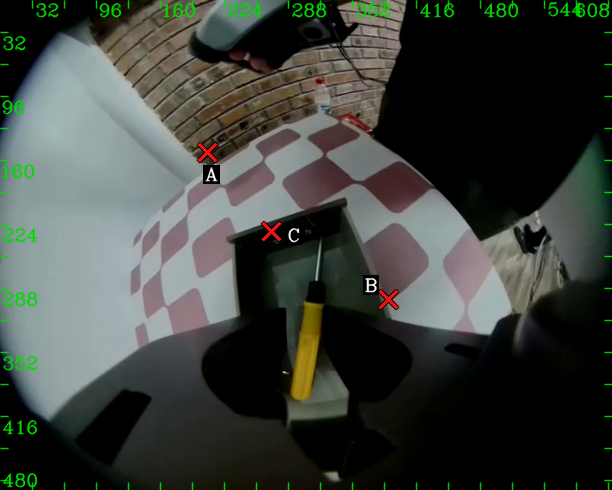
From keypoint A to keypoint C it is 0.64 m.
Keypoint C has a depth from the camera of 0.12 m.
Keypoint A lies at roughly 0.47 m from the camera.
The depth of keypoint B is 0.12 m.
